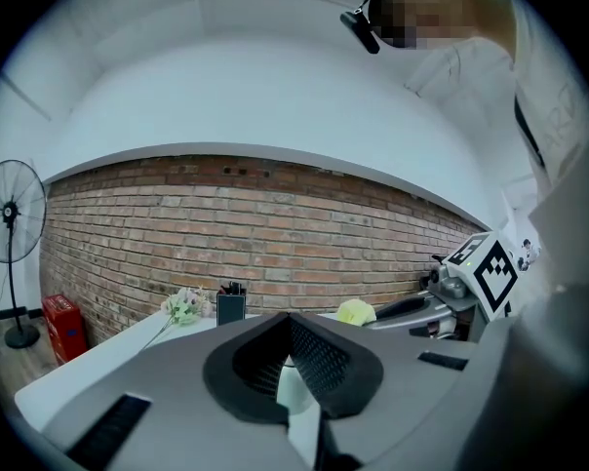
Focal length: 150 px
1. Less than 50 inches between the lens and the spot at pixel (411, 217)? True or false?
true
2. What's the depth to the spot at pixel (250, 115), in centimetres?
58.0 centimetres.
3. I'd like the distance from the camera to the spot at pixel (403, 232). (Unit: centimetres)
It's 82.9 centimetres away.
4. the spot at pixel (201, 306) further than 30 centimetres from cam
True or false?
true
